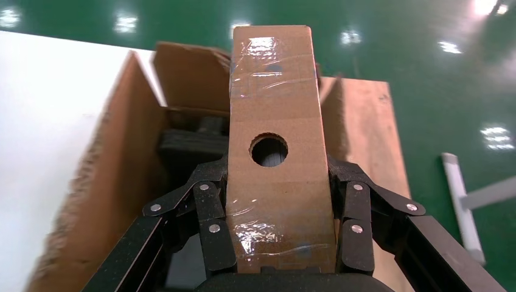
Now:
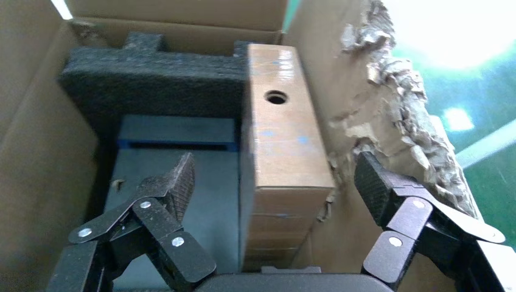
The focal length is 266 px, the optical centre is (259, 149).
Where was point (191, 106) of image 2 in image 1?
hidden
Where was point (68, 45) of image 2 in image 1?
[162, 124]
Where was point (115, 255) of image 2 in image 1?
on the gripper
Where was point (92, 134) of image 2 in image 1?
[167, 178]
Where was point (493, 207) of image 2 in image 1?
[499, 250]
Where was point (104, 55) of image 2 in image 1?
[186, 136]
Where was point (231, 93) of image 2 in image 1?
hidden
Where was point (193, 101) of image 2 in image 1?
hidden
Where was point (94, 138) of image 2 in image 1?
[168, 180]
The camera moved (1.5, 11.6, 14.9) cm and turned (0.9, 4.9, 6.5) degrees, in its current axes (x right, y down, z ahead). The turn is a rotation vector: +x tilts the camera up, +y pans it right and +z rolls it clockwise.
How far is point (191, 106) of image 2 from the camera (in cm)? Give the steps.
In image 1: hidden, so can't triangulate
Depth by eye ≈ 36.7 cm
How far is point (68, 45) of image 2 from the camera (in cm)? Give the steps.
In image 1: (162, 124)
Lens distortion: small
Corrected for the turn = (162, 124) rotated by (-0.9, -4.9, -6.5) degrees = (133, 140)
Shift in y = 140 − 45 = 95 px
Pixels from centre = 140 − 149 = -9 px
Depth = (focal length × move down − pixels from centre × move ahead) ÷ shift = (266 × 11.6 − (-9) × 14.9) ÷ 95 = (3085.6 − (-134.1)) ÷ 95 = 3219.7 ÷ 95 = 33.9 cm
